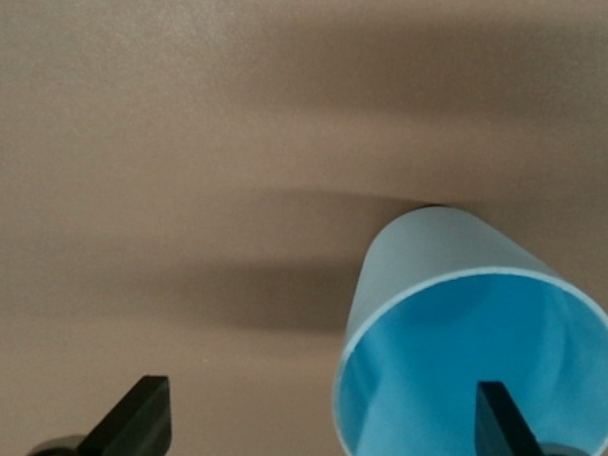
how far is the surface at [478, 226] from the surface at [334, 149] in real life
Answer in a sentence.
The surface at [478, 226] lies at a distance from the surface at [334, 149] of about 2.4 inches.
From where this photo was taken, how far away is the surface at [203, 32]? Answer in a sentence.
The distance between the camera and the surface at [203, 32] comes out to 7.5 inches.
I'm trying to tell which is farther from the camera, the surface at [478, 226] or the surface at [163, 188]. Answer in a sentence.
Of the surface at [478, 226] and the surface at [163, 188], the more distant from the viewpoint is the surface at [163, 188].
The surface at [163, 188] is how far from the surface at [553, 104]? Answer in a sentence.
The estimated distance from the surface at [163, 188] to the surface at [553, 104] is 6.0 inches.
Looking at this photo, what's the depth of the surface at [306, 131]? Answer in a sentence.
Seen from the camera, the surface at [306, 131] lies at a depth of 7.8 inches.
